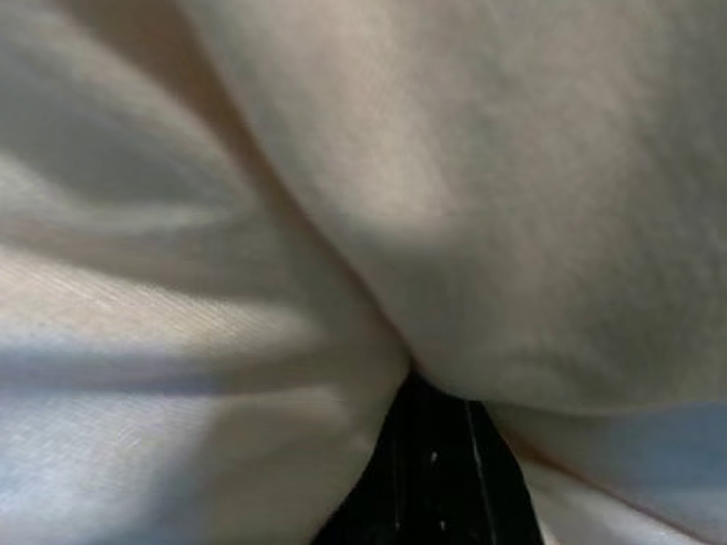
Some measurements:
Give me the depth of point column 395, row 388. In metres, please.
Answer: About 0.081 metres from the camera.
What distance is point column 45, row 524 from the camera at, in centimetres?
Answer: Somewhere near 6.3 centimetres.
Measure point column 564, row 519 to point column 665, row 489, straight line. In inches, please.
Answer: Looks like 0.6 inches.
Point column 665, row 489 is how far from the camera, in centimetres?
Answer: Around 8.6 centimetres.
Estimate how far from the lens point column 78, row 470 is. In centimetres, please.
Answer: Its depth is about 6.5 centimetres.
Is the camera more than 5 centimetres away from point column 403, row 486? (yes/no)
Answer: Yes
